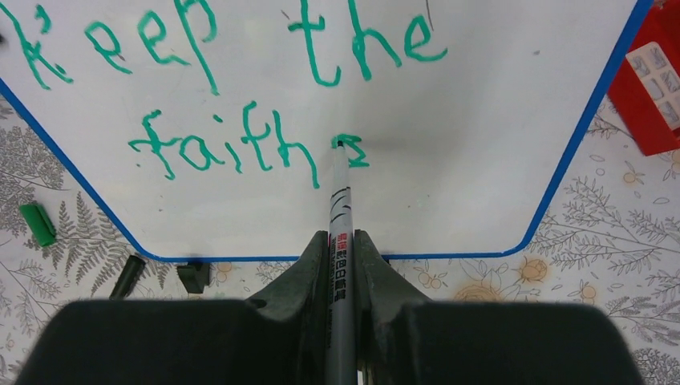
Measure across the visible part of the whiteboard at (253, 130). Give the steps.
Physical span ≈ 29.4 cm
Opposite edges: (35, 130), (584, 130)
Span in the image = 584 − 35 = 549 px
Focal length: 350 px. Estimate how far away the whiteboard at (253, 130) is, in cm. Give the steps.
Depth = focal length × physical span / span in the image = 350 × 29.4 / 549 = 18.7 cm
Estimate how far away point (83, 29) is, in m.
0.152
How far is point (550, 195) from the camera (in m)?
0.198
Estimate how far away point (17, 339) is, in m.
0.311
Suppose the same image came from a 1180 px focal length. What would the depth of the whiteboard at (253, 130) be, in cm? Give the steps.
Depth = focal length × physical span / span in the image = 1180 × 29.4 / 549 = 63.2 cm
